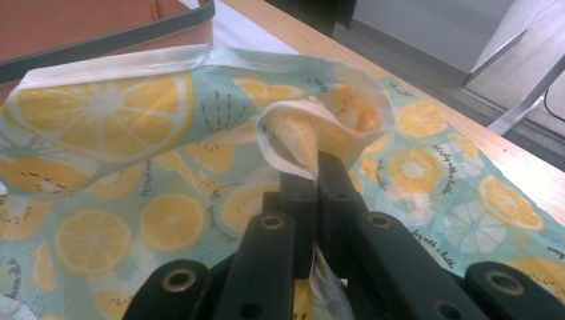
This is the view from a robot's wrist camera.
For this image, is the camera closer to the point at 480,186 or not, when compared with the point at 525,170? -> yes
0.1 m: is the fabric bag at 165,220 farther than that from the camera? -> yes
Give the depth of the point at 436,62 relative to the camera. -> 1.536 m
Quick check: how far is the fabric bag at 165,220 from the point at 501,67? -> 2.021 m
depth from camera for the point at 440,75 -> 1.544 m
How far apart are the point at 487,186 and the point at 525,170 in real space, point to point? -> 0.124 m
Quick one: depth of the point at 487,186? -> 0.243 m
